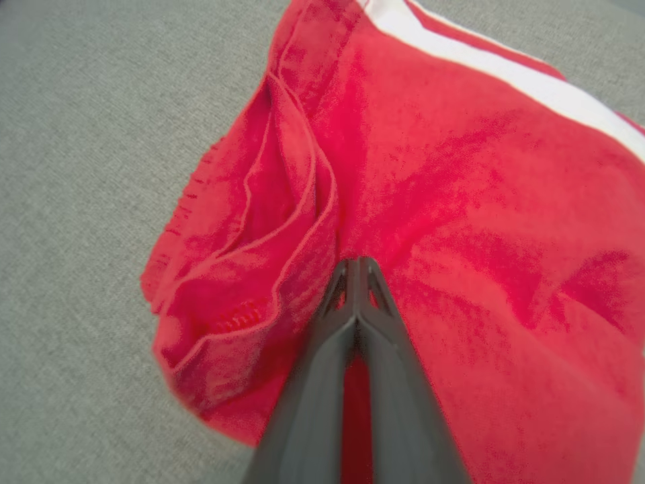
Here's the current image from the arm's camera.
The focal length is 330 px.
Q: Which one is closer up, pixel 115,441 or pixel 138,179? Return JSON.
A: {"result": "pixel 115,441"}
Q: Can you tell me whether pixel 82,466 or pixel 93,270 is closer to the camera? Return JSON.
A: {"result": "pixel 82,466"}
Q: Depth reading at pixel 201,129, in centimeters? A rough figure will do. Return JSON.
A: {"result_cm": 17}
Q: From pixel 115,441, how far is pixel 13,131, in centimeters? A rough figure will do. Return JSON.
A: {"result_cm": 17}
